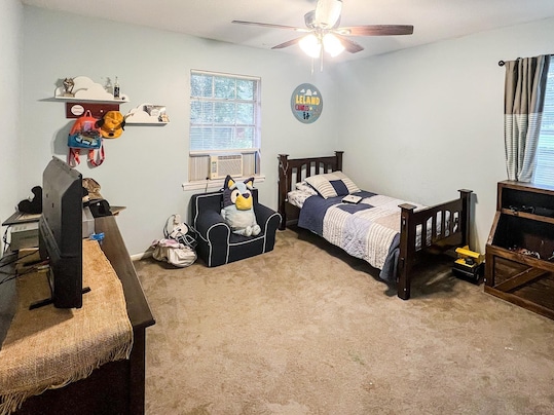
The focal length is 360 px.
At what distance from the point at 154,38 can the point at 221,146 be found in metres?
1.31

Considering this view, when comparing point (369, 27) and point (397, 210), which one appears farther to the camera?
point (397, 210)

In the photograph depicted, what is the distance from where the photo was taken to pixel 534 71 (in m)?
3.02

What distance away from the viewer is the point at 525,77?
306 centimetres

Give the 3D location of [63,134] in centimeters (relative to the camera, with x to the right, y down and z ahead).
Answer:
(-194, -67, 332)

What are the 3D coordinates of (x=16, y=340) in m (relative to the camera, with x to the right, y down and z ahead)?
(-0.76, 0.39, 1.07)

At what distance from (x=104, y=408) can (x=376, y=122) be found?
170 inches

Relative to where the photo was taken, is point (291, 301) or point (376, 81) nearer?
point (291, 301)

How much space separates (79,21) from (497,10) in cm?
356

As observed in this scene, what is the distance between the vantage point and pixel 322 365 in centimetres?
220

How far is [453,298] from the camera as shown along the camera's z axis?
3018 millimetres

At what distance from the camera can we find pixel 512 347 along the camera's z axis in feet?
7.65

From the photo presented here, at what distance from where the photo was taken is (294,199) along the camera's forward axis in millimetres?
4573

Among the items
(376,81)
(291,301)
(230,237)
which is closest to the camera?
(291,301)

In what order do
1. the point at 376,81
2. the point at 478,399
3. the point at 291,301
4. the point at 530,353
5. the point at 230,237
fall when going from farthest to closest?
the point at 376,81 > the point at 230,237 > the point at 291,301 > the point at 530,353 > the point at 478,399

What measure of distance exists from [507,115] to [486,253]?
1296mm

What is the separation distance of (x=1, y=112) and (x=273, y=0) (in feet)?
6.42

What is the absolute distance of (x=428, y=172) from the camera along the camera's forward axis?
4105mm

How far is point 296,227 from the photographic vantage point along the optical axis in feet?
16.2

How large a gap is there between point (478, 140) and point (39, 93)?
4.14 m

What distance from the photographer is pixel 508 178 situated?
3321 millimetres

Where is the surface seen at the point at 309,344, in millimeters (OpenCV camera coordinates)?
(224, 926, 2406)
